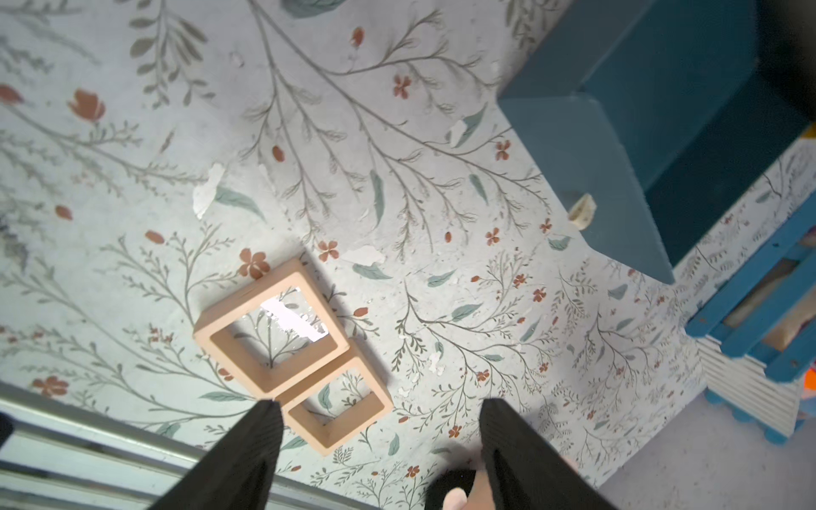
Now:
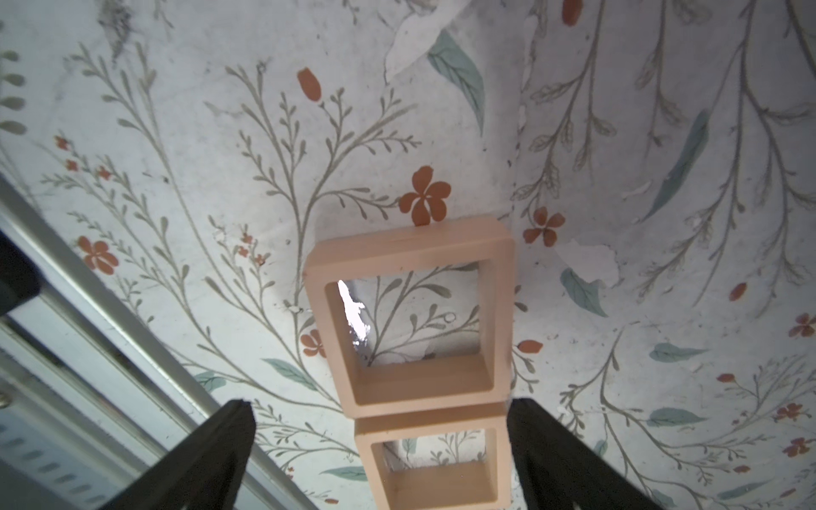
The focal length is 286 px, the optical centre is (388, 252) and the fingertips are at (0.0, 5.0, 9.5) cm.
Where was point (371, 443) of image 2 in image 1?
[287, 411]
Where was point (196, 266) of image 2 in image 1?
[126, 361]
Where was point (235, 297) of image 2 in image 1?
[162, 367]
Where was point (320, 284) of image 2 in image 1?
[206, 338]
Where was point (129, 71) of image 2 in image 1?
[35, 272]
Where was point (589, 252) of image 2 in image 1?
[360, 251]
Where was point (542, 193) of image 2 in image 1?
[316, 235]
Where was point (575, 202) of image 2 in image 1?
[336, 232]
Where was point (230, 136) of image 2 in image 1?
[117, 280]
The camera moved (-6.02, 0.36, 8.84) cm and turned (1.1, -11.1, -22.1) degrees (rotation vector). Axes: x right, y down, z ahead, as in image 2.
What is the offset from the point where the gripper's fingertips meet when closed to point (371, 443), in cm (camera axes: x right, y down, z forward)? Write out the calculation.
In image 1: (287, 411)
Lens distortion: small
With the camera's turn undone = (287, 411) rotated by (-1.1, 11.1, 22.1) degrees = (295, 371)
Disparity in x = 295 - 371 = -76 px
Pixels from centre = 295 - 388 = -93 px
Depth = (focal length × move right - pixels from centre × move ahead) / disparity = (286 × (-6.02) - (-93) × 8.84) / (-76) = (-1721.72 - (-822.12)) / (-76) = -899.6 / (-76) = 11.8 cm
Right of the camera ≈ -0.7 cm
Down from the camera ≈ 7.4 cm
From the fingertips = (right, down, depth) - fingertips = (-0.7, 7.4, 11.8) - (0.0, 5.0, 9.5) = (-0.7, 2.4, 2.3) cm
Is that point where the fingertips would close? no
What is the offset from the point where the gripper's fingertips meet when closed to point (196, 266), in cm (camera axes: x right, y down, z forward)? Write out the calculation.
In image 1: (126, 361)
Lens distortion: small
With the camera's turn undone = (126, 361) rotated by (-1.1, 11.1, 22.1) degrees = (194, 269)
Disparity in y = 269 - 266 = 3 px, too small to triangulate
Depth ≈ 11.6 cm
Right of the camera = (x - centre x) × depth / focal length = (196 - 388) × 11.6 / 286 = -7.8 cm
Down from the camera = (y - centre y) × depth / focal length = (266 - 252) × 11.6 / 286 = 0.6 cm
From the fingertips = (right, down, depth) - fingertips = (-7.8, 0.6, 11.6) - (0.0, 5.0, 9.5) = (-7.8, -4.4, 2.1) cm
Is that point where the fingertips would close? no
